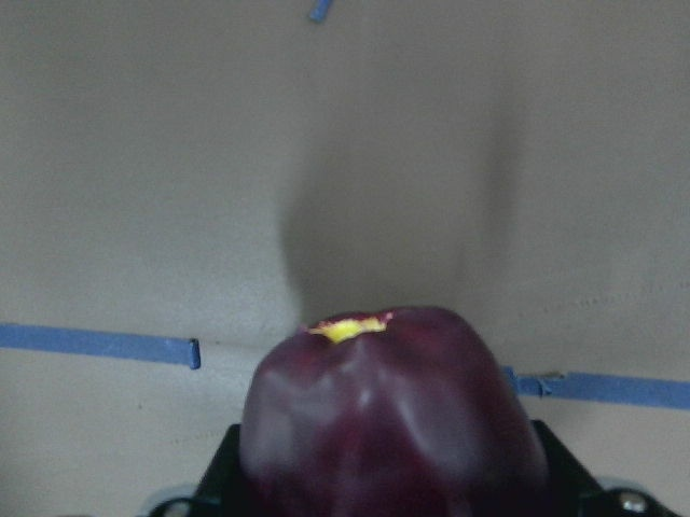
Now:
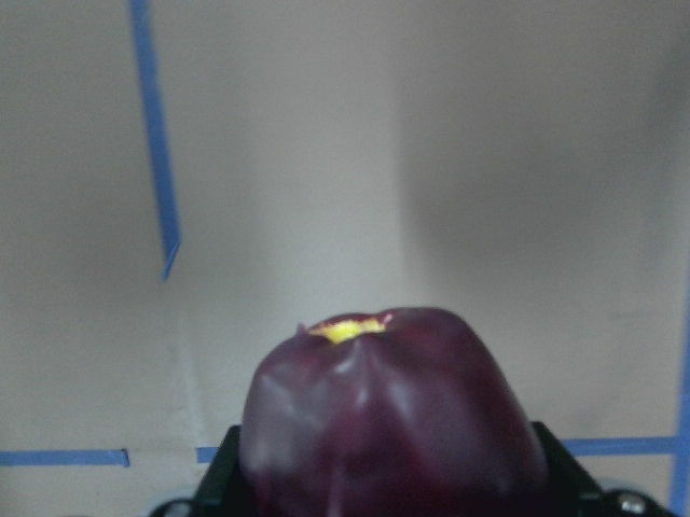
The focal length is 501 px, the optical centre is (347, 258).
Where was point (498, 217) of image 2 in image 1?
out of view
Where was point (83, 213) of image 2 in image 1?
out of view
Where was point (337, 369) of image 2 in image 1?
moved
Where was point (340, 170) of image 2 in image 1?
out of view
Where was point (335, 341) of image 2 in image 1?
moved
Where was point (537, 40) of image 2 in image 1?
out of view
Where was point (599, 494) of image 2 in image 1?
on the gripper
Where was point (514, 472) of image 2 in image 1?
on the gripper
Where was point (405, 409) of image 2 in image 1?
moved
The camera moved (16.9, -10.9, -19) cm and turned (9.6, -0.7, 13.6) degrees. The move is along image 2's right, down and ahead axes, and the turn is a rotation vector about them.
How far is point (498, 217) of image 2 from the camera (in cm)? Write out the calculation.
In image 1: out of view, so can't triangulate
Depth by eye ≈ 27.8 cm
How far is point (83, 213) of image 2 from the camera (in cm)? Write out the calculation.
In image 1: out of view, so can't triangulate
Depth by eye ≈ 29.6 cm
